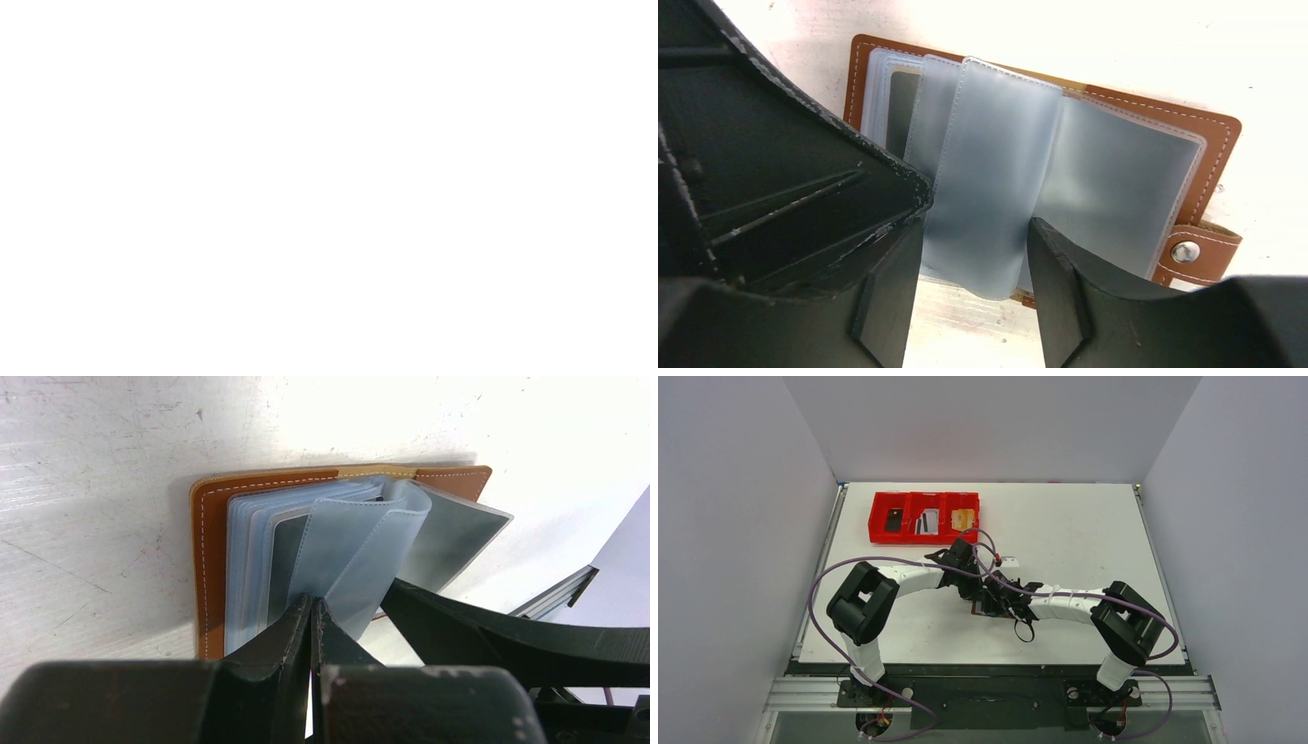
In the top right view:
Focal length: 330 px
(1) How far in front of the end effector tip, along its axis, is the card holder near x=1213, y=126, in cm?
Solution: about 2.0 cm
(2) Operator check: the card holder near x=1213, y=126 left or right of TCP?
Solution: right
